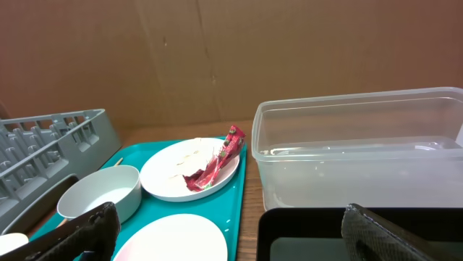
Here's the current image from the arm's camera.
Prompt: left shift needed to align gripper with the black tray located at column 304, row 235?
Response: No.

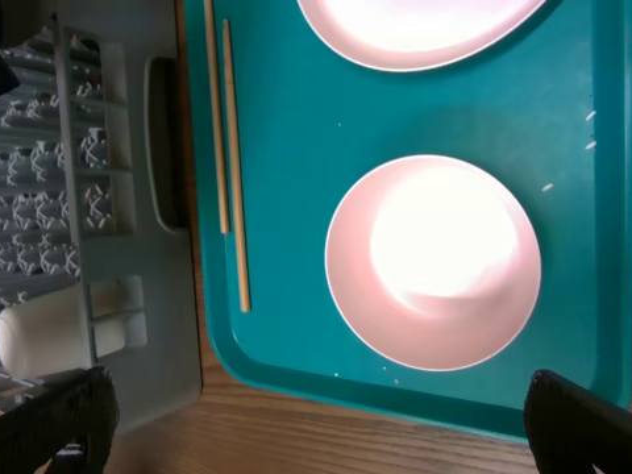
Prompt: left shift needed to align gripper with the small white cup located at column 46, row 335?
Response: Yes.

